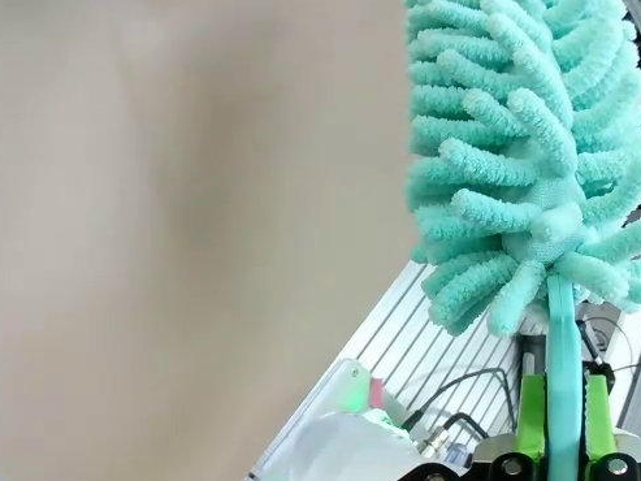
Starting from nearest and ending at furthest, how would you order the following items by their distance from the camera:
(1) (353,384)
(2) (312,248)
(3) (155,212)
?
(3) (155,212)
(2) (312,248)
(1) (353,384)

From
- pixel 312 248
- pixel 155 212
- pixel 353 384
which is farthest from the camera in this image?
pixel 353 384

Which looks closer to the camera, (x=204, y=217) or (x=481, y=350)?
(x=204, y=217)

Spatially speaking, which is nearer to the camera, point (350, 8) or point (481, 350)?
point (350, 8)

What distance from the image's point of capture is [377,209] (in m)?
0.495

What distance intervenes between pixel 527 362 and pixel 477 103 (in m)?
0.707

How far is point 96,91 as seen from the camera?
31.9 cm

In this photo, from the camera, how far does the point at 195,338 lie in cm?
35.0

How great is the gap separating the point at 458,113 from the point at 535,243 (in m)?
0.050

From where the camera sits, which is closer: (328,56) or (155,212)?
(155,212)

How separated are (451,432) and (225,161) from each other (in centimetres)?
50.5

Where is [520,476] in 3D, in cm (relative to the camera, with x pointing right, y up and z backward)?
(4.4, -5.2, -8.7)

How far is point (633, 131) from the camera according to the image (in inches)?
5.07

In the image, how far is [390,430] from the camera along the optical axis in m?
0.544

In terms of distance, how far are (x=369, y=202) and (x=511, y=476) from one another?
0.414 m

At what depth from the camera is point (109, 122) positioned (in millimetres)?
325

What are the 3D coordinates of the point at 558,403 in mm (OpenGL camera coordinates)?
(61, -41, -105)

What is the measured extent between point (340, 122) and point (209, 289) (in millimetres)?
224

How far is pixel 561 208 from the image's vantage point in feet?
0.402

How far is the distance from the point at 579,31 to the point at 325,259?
1.091 ft

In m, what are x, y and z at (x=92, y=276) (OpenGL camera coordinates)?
(-0.161, -0.022, -0.305)

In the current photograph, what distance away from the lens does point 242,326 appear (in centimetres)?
37.8

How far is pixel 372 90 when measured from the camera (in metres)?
0.518
